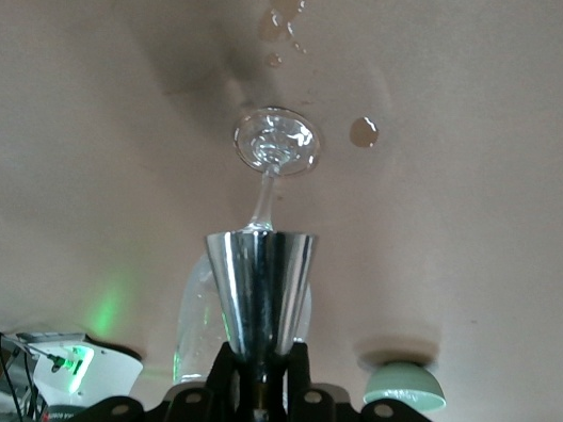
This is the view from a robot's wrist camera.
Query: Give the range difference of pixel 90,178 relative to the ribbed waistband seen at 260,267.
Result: not found
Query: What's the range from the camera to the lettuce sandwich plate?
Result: not found
